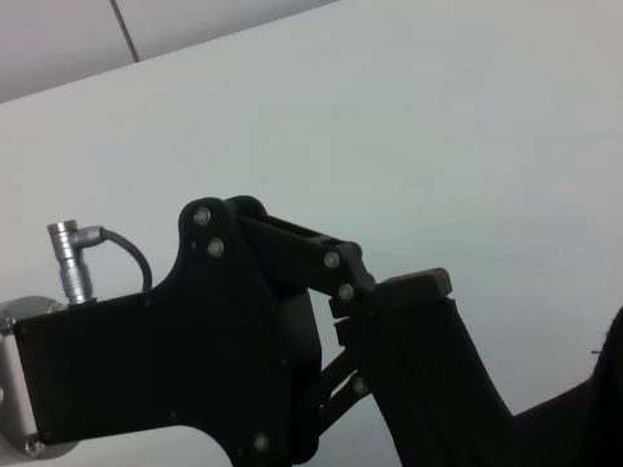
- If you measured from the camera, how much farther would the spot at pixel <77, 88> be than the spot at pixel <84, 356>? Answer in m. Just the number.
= 0.418
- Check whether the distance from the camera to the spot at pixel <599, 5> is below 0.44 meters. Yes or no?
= no
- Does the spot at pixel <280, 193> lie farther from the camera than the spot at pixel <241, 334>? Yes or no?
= yes
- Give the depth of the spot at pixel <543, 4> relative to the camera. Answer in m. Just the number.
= 0.623
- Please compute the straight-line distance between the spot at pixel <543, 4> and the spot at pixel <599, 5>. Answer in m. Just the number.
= 0.043
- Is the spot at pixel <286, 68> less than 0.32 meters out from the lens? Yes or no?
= no
